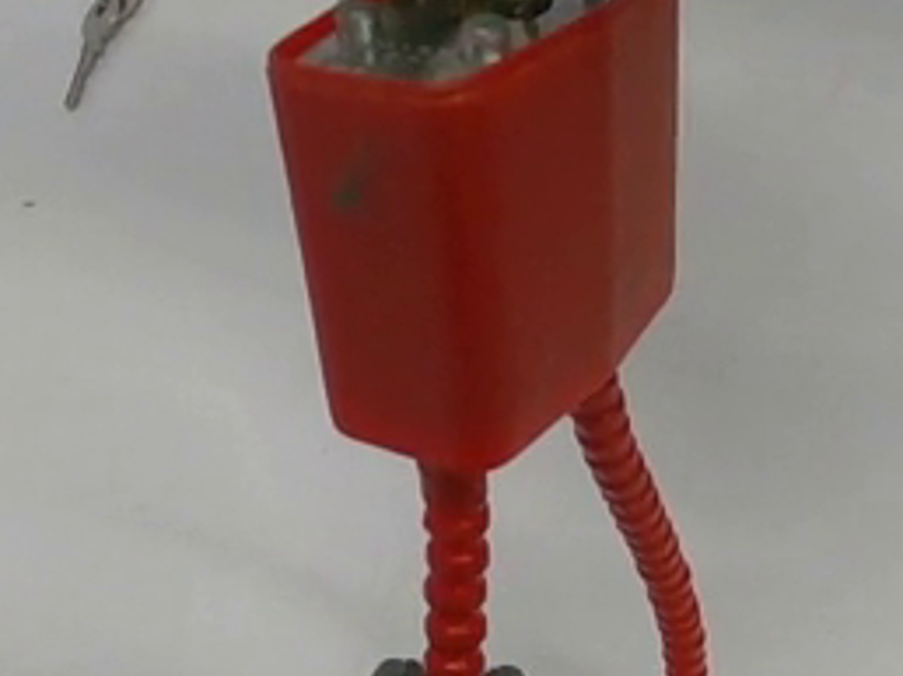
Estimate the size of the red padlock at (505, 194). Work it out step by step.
Physical size ≈ 3.0 cm
Opposite edges: (473, 15), (547, 425)
Size in pixels = √((547 - 473)² + (425 - 15)²) = 417 px
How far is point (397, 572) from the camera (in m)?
0.272
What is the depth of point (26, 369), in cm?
33.1
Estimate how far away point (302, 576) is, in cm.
28.0
